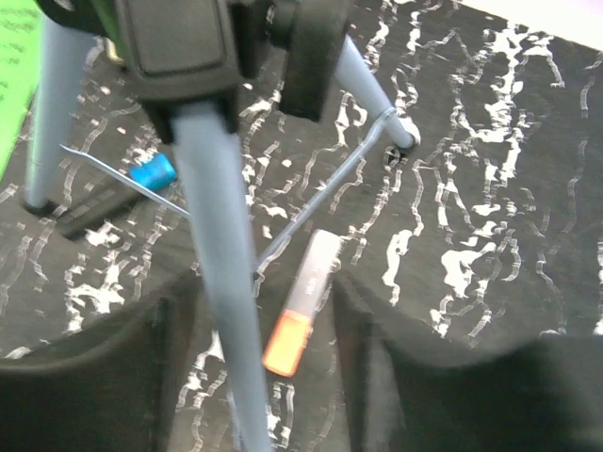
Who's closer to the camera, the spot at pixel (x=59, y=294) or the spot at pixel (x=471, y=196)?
spot at pixel (x=59, y=294)
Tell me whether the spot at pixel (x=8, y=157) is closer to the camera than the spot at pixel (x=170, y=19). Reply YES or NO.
NO.
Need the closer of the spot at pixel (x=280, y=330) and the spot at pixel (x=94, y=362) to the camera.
spot at pixel (x=94, y=362)
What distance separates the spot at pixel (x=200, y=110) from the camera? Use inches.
3.0
